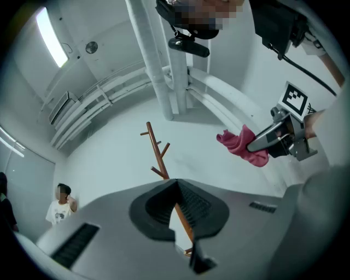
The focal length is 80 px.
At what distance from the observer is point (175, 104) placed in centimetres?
114.1

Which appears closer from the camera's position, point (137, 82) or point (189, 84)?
point (189, 84)

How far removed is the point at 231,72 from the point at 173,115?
798mm

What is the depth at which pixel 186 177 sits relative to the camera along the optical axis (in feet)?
2.297

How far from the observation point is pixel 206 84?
1.870ft

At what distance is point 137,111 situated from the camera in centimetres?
118.9

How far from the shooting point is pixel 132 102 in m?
1.332

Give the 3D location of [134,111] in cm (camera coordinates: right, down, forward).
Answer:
(-65.9, -44.8, 119.9)

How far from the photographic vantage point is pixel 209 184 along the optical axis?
0.643 meters

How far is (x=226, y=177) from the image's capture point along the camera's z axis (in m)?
0.642

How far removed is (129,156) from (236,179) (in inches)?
43.91

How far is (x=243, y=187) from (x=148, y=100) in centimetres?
169.8

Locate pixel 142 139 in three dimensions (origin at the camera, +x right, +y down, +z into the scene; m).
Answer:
(-0.385, -0.002, 0.936)

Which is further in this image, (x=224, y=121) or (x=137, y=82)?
(x=137, y=82)

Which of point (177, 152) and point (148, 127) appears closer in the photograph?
point (148, 127)

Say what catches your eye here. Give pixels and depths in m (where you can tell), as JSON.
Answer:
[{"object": "pole", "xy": [158, 156], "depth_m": 0.461}, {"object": "cloth", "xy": [243, 144]}]

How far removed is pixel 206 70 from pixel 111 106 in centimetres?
181.8

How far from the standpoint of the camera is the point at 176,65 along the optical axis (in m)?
0.555
